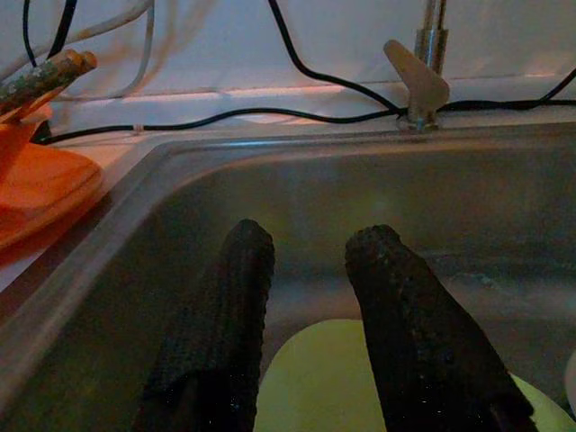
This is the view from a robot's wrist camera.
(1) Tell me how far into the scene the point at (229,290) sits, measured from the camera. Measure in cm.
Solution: 7.0 centimeters.
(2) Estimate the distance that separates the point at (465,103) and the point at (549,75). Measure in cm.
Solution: 9.5 centimeters.
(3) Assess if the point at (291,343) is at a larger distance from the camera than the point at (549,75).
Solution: No.
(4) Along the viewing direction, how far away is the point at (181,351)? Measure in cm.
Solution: 6.0 centimeters.
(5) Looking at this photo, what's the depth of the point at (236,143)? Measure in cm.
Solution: 34.2 centimeters.
